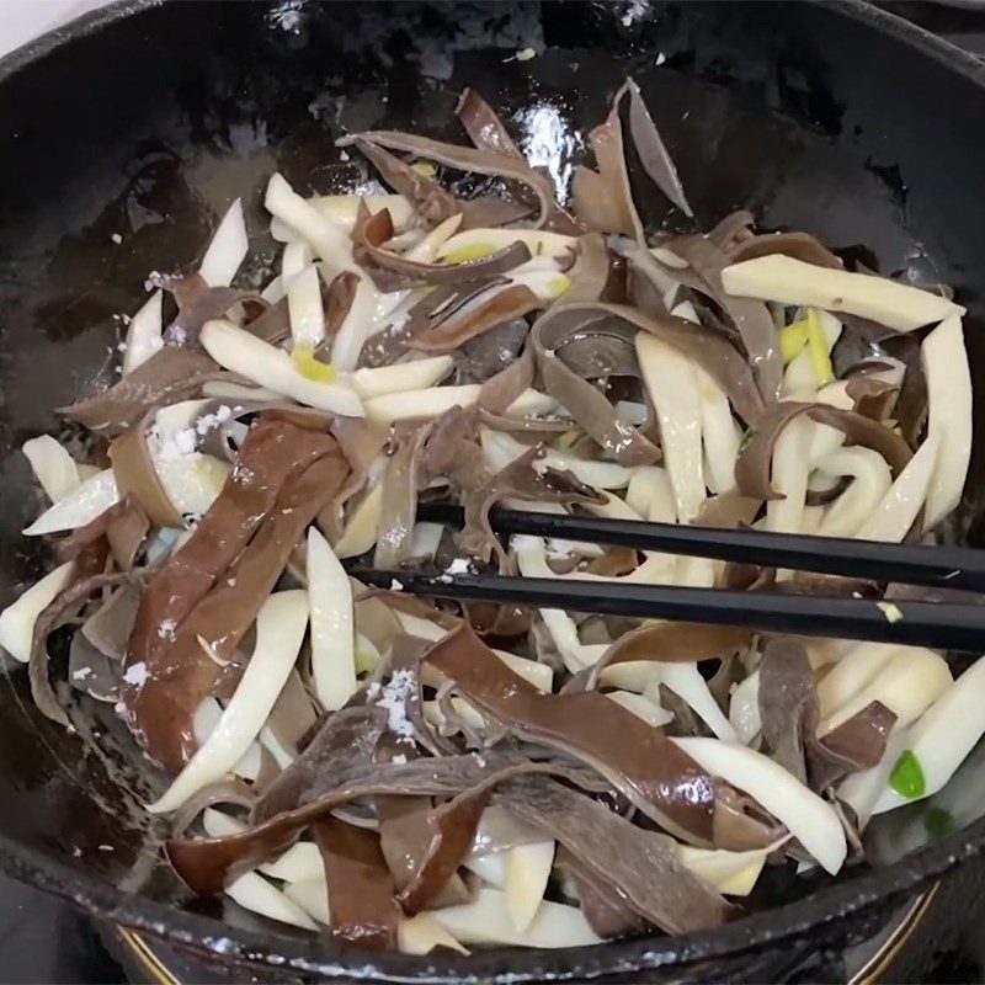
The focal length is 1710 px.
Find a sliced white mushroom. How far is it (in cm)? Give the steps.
Pixel: (837, 291)
Endpoints: (722, 271), (963, 313)
Size in pixels = √((963 - 722)² + (313 - 271)²) = 245 px
Physical size ≈ 6.3 cm
Distance from the camera = focal length × physical size / size in pixels = 1710 × 6.3 / 245 = 44.0 cm
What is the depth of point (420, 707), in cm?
39.1
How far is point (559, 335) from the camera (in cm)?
45.4
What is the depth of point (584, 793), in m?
0.378
